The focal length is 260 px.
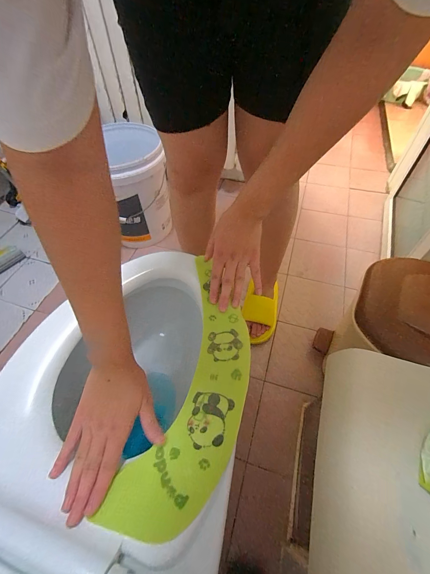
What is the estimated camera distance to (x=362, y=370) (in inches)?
16.62

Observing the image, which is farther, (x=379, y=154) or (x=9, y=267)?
(x=379, y=154)

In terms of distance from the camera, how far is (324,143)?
0.310 m

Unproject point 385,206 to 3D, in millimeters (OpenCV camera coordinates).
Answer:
(787, -373, 1197)

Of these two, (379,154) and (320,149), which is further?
(379,154)

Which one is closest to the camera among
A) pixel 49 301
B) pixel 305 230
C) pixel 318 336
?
pixel 318 336

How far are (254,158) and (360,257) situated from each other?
67.4cm

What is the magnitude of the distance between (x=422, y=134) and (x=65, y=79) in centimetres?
134.4

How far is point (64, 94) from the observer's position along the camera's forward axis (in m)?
0.182

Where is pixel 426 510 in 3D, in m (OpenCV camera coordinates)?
(0.247, 0.261, 0.303)

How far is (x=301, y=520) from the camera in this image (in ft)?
1.821

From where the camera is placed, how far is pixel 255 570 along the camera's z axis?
1.725 ft

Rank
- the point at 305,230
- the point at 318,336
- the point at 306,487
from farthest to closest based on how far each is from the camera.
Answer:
the point at 305,230 > the point at 318,336 > the point at 306,487

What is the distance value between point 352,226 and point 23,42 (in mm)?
1227

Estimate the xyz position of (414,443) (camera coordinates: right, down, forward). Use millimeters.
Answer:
(260, 203, 337)

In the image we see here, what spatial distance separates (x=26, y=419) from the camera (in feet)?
1.167

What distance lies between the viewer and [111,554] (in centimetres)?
25.8

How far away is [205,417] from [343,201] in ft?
4.096

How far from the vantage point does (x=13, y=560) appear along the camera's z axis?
256mm

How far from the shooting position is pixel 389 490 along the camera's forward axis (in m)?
0.314

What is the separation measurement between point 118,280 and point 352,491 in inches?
15.39

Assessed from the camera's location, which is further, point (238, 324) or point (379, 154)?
point (379, 154)

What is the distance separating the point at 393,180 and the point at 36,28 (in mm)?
1448
